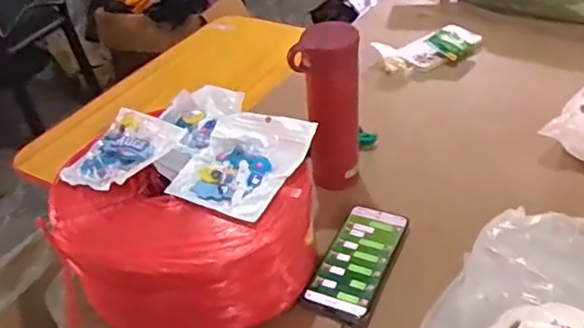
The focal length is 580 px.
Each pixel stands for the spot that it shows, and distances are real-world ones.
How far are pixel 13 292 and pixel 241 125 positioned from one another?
0.34 m

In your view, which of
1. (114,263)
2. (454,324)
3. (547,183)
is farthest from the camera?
(547,183)

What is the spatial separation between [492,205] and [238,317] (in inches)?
14.45

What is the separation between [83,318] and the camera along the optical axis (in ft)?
2.07

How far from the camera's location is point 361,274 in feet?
2.18

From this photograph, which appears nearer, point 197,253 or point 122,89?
point 197,253

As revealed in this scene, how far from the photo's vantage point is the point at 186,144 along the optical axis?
66.4 centimetres

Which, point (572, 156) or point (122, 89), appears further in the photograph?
point (122, 89)

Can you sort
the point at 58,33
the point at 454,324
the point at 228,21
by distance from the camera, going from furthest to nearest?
the point at 58,33 → the point at 228,21 → the point at 454,324

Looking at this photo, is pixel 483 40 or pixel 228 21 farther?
pixel 228 21

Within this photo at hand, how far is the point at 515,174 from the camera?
0.79 meters

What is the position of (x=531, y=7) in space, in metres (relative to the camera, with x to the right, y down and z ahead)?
(0.485, -0.317, 1.165)

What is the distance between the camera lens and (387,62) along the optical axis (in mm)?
1016

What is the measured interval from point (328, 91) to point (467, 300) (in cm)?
27.9

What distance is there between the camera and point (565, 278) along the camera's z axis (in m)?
0.61

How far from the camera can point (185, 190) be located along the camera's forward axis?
61.6 cm

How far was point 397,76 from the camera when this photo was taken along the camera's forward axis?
1.00 meters

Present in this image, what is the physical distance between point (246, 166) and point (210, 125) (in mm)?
87

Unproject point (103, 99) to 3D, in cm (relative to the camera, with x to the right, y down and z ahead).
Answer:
(-34.6, -11.9, 105.8)

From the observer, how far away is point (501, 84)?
3.126 ft

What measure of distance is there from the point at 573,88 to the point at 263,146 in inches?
22.01

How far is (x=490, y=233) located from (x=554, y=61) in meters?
0.50

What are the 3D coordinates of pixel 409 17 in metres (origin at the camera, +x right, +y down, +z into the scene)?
(0.245, -0.305, 1.200)
